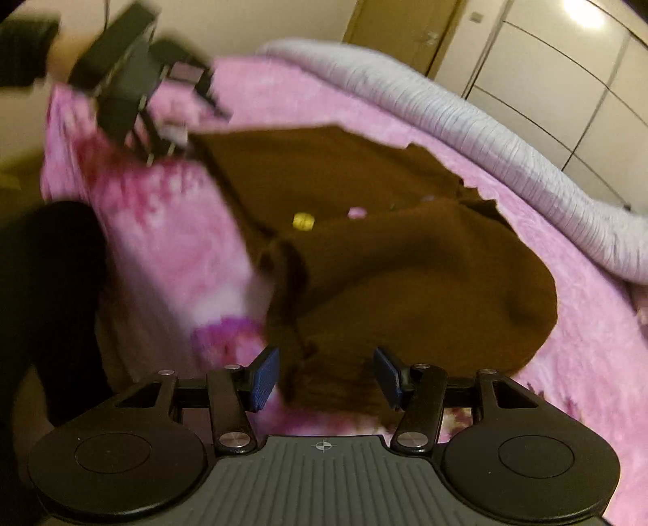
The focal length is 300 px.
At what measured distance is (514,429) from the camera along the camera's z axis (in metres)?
0.06

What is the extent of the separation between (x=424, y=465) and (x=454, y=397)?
0.04 m

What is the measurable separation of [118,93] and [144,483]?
34.9 centimetres

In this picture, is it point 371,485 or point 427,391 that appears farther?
point 427,391

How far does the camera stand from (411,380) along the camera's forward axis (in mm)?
96

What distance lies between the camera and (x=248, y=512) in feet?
0.12

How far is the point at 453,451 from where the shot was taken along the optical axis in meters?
0.05

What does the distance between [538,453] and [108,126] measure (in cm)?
39.2

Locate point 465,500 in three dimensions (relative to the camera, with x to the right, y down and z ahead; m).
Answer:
(0.024, 0.038, 0.040)

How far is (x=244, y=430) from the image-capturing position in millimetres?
62

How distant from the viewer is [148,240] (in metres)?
0.23

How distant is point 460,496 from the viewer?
0.04 meters

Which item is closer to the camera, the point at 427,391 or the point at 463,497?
the point at 463,497

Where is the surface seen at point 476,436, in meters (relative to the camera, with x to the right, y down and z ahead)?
(0.033, 0.034, 0.056)

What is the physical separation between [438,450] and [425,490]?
0.048ft

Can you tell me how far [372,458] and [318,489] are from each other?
0.01 m

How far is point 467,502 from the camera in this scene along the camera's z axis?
0.129 feet

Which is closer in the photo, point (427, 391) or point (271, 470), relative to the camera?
point (271, 470)

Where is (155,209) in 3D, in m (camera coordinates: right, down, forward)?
(-0.171, -0.075, 0.253)

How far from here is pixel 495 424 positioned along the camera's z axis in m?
0.06
